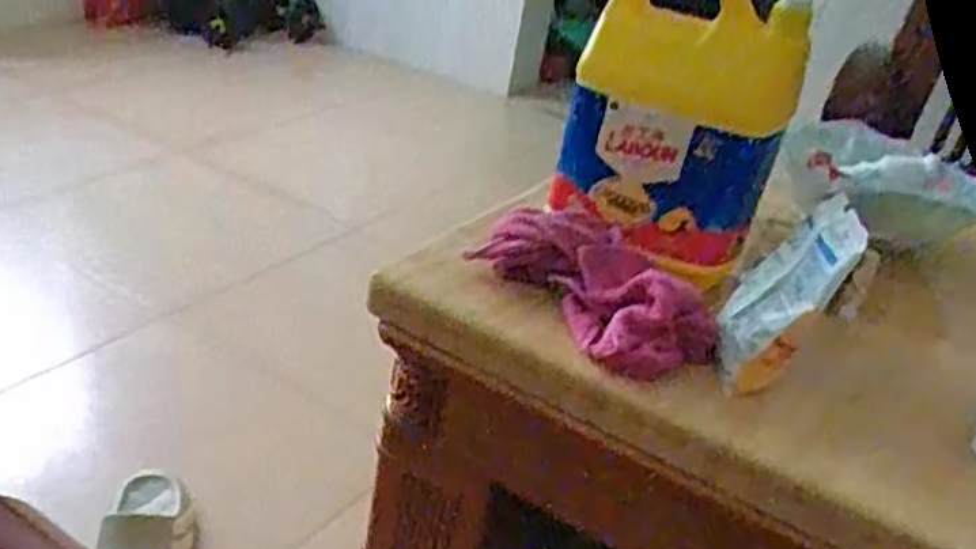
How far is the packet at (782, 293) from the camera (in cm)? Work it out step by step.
Opposite edges: (848, 202), (721, 378)
Actual span ≈ 19.0 cm
Apparent span = sqrt((848 - 721)^2 + (378 - 202)^2) = 217 px
Focal length ≈ 910 px
Distance from the camera = focal length * actual span / apparent span = 910 * 19.0 / 217 = 79.7 cm
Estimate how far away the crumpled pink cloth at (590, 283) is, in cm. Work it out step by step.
Opposite edges: (513, 208), (708, 364)
Actual span ≈ 24.0 cm
Apparent span = sqrt((708 - 513)^2 + (364 - 208)^2) = 250 px
Distance from the camera = focal length * actual span / apparent span = 910 * 24.0 / 250 = 87.4 cm
